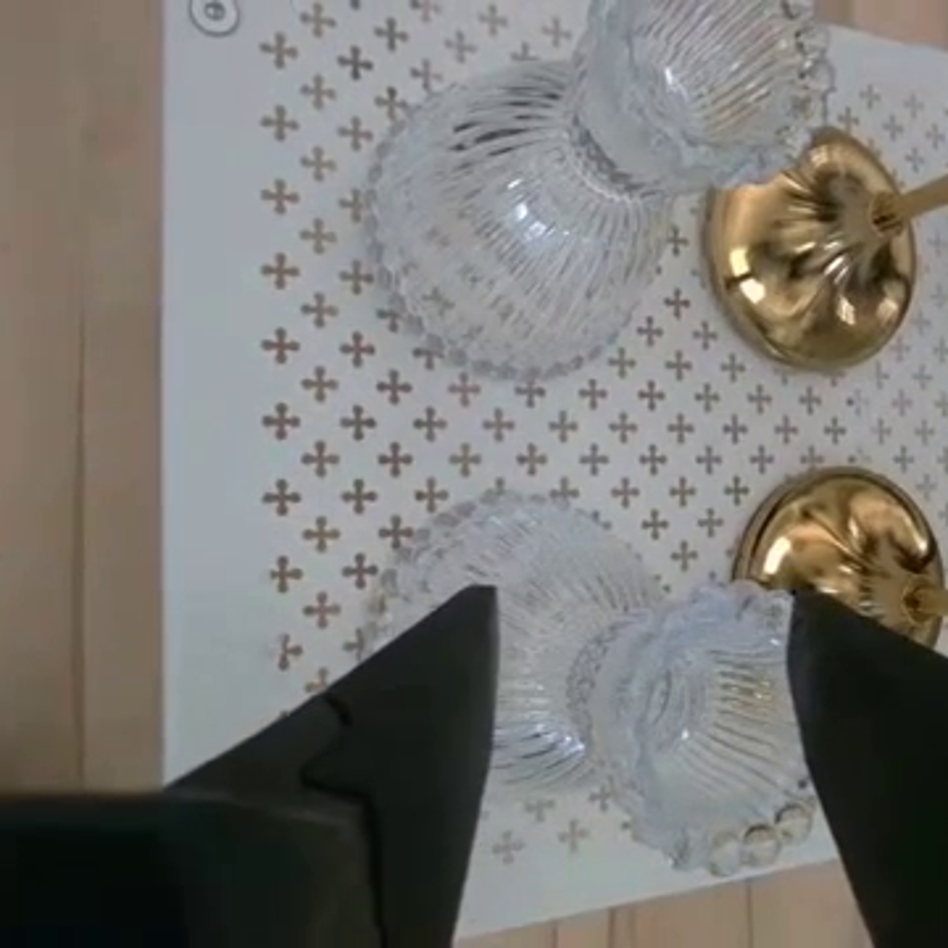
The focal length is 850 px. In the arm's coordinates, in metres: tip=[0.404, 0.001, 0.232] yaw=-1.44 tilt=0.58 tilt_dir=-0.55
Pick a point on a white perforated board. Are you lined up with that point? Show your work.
White perforated board: pixel (301, 451)
Where the gripper would land: (466, 592)
Offset right in the image ~ -0.036 m
Offset up in the image ~ 0.030 m
Image right, in the arm's axes = (cos(yaw), sin(yaw)) = (cos(-1.44), sin(-1.44)) = (0.130, -0.991)
Image up, in the arm's axes = (-sin(yaw), cos(yaw)) = (0.991, 0.130)
Move = offset right * image right + offset up * image up = -0.036 * (0.130, -0.991) + 0.030 * (0.991, 0.130) = (0.025, 0.040) m
Goal = tip + move = (0.404, 0.001) + (0.025, 0.040) = (0.429, 0.041) m
Length of the move = sqrt(0.025**2 + 0.040**2) = 0.047 m
Lined up (within 0.02 m)? 0.047 >= 0.02, so no
